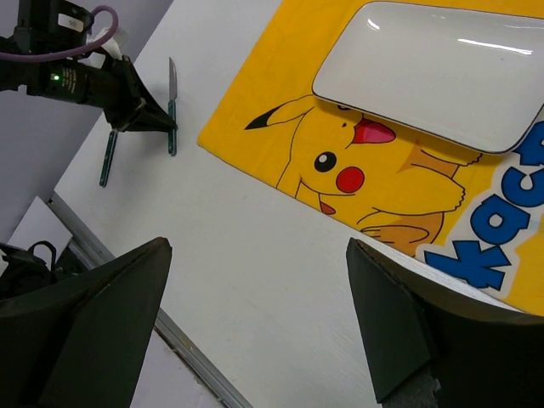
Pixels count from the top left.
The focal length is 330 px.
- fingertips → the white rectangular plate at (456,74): 35.6 centimeters
